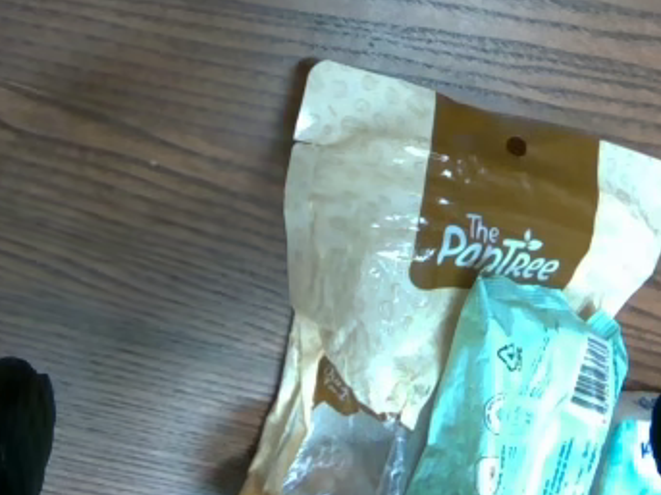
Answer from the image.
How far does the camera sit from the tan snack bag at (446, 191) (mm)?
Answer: 201 millimeters
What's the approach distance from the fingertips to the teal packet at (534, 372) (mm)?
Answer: 82 millimeters
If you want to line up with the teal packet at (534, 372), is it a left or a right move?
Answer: Right
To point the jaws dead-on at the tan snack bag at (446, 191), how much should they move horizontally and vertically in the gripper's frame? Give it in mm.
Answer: Right: 32 millimeters / down: 21 millimeters
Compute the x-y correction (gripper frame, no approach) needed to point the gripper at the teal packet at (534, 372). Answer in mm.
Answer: Right: 61 millimeters / down: 73 millimeters
